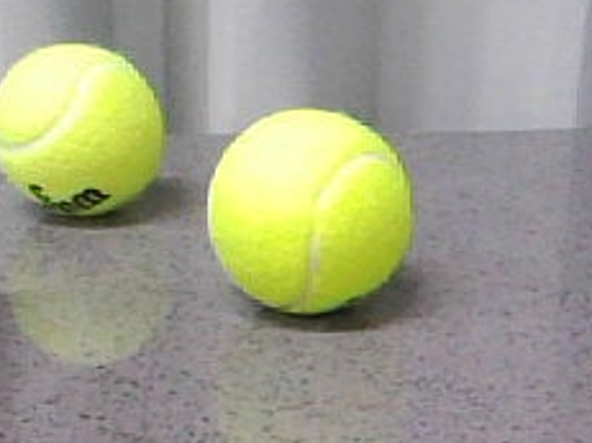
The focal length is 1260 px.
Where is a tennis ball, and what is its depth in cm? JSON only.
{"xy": [308, 190], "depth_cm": 39.6}
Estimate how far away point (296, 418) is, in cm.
35.9
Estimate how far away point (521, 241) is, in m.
0.500
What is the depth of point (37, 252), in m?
0.480
